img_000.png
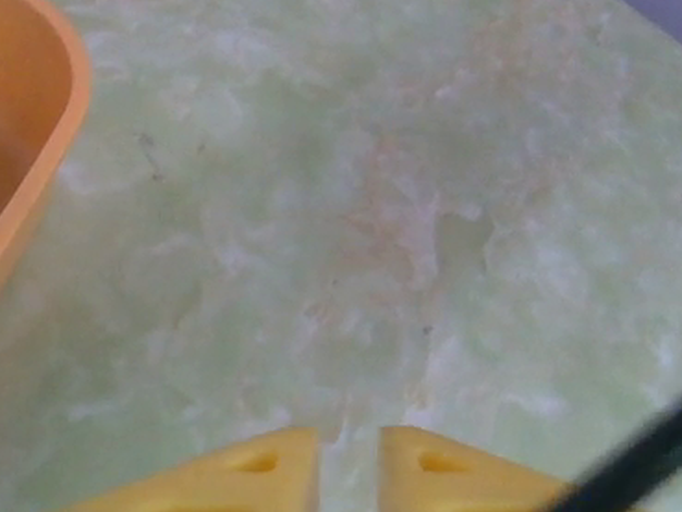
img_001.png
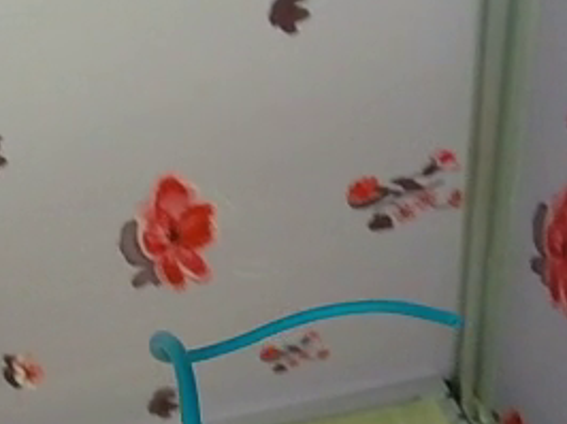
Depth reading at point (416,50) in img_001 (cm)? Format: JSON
{"value_cm": 69.3}
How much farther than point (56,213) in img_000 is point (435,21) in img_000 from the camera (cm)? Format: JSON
{"value_cm": 14.4}
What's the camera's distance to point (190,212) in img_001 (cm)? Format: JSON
{"value_cm": 72.3}
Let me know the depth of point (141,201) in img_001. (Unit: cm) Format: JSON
{"value_cm": 70.5}
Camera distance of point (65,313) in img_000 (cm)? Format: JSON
{"value_cm": 25.2}
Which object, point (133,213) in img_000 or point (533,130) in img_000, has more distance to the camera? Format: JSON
{"value": "point (533,130) in img_000"}
